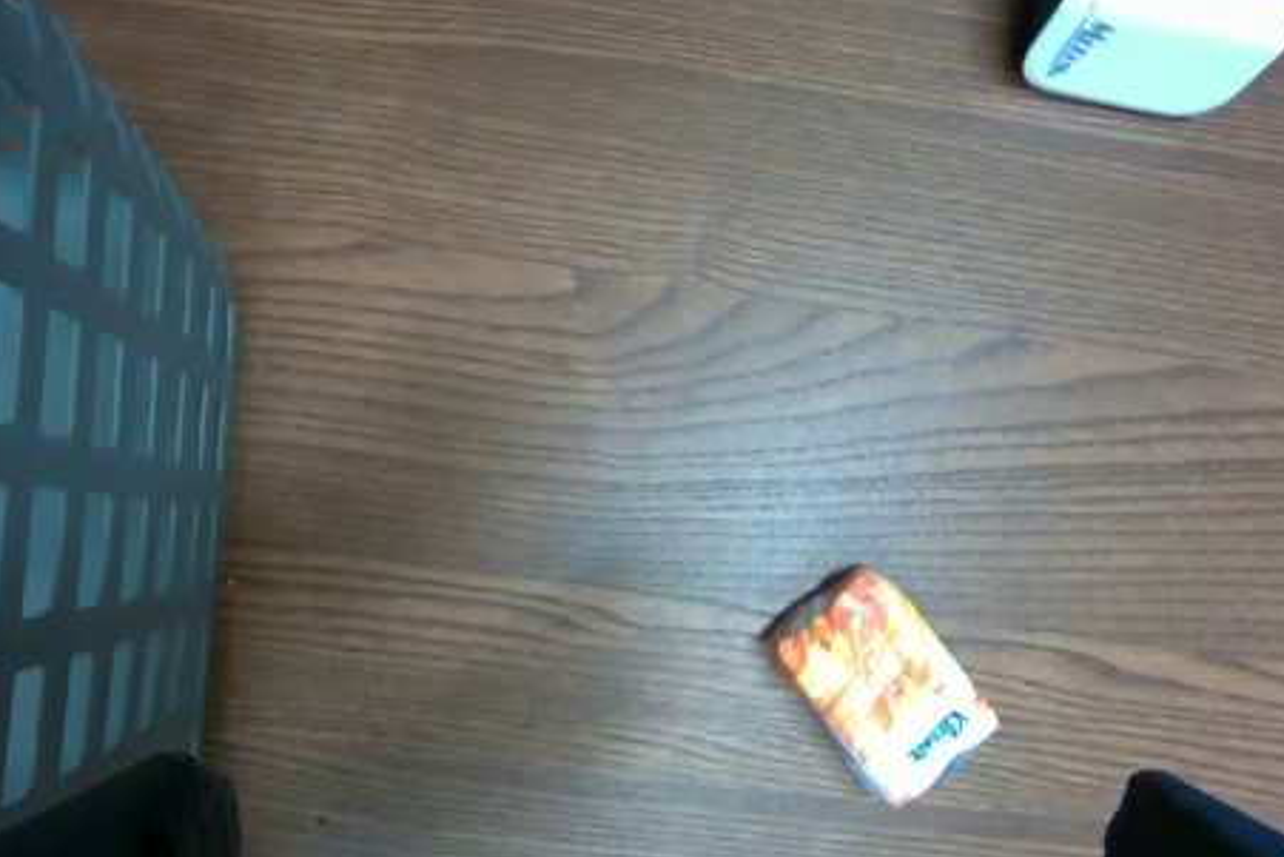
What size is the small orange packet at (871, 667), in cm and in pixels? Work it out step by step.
Physical span ≈ 8.2 cm
Edges: (814, 589), (946, 771)
Apparent span = √((946 - 814)² + (771 - 589)²) = 225 px
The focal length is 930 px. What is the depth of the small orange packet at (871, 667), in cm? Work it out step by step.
Depth = focal length × physical span / apparent span = 930 × 8.2 / 225 = 33.9 cm
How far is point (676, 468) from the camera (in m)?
0.363
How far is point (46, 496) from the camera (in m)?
0.187
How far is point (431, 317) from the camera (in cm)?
35.9
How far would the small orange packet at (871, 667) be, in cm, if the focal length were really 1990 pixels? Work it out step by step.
Depth = focal length × physical span / apparent span = 1990 × 8.2 / 225 = 72.5 cm
